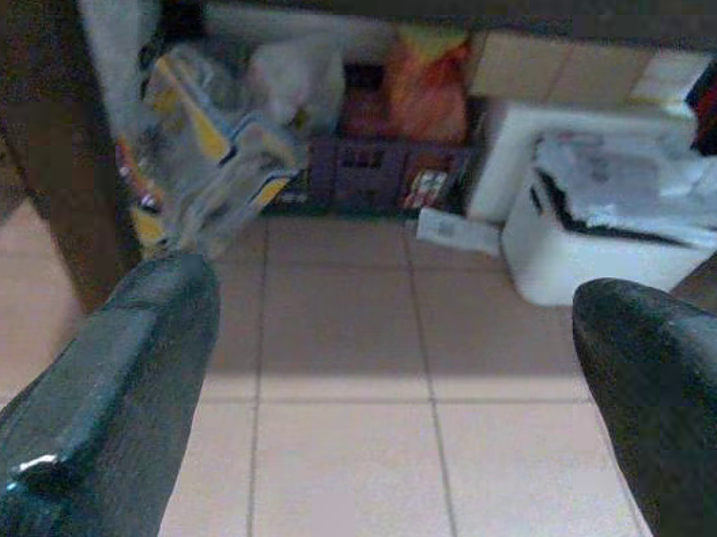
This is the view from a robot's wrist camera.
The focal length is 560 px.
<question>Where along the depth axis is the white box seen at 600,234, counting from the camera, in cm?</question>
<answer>87.1 cm.</answer>
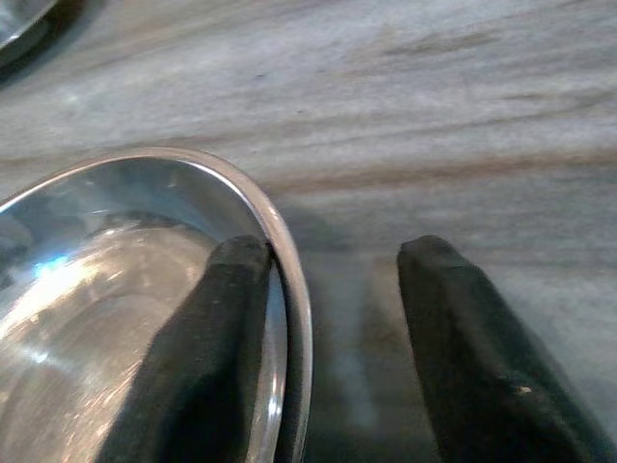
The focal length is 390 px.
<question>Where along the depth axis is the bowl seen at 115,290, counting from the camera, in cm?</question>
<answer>14.8 cm.</answer>
